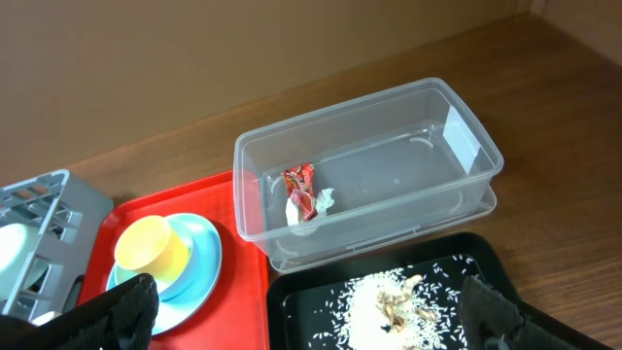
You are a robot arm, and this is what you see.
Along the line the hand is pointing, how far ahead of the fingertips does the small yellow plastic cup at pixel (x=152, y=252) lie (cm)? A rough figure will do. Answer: around 25 centimetres
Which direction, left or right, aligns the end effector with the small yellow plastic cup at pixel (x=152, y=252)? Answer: left
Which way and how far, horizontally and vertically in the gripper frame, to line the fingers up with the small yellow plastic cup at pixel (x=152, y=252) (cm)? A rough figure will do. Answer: left: 20 centimetres, then down: 18 centimetres
